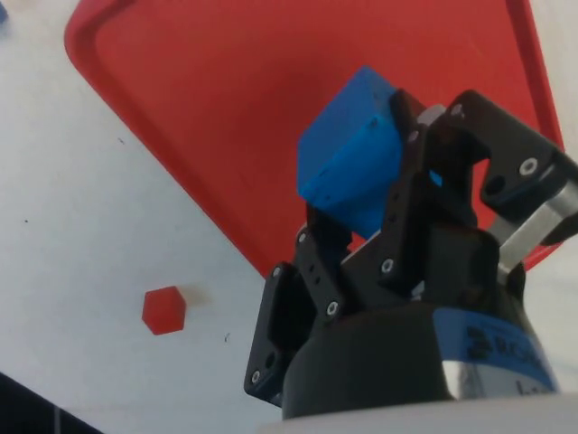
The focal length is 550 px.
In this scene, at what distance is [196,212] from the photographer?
44.2cm

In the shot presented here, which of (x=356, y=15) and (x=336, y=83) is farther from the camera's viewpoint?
(x=336, y=83)

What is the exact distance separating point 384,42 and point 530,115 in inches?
5.01

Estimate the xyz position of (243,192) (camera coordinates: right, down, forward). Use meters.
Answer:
(-0.037, -0.027, 0.429)

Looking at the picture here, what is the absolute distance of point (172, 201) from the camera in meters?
0.433

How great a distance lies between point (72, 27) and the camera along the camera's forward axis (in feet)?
1.037

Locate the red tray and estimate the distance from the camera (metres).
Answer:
(236, 100), 0.374 metres

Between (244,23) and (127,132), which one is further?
(127,132)

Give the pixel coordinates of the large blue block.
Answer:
(352, 163)

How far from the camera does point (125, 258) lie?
0.473 m

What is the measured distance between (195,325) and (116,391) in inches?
5.92

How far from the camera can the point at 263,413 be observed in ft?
2.199

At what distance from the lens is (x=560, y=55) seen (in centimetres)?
36.7

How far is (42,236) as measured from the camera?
450 mm

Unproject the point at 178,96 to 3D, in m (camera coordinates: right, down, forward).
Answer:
(-0.075, -0.087, 0.369)

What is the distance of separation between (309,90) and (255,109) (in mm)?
40

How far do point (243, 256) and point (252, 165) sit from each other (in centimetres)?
10.0

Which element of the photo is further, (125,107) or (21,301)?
(21,301)

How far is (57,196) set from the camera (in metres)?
0.423
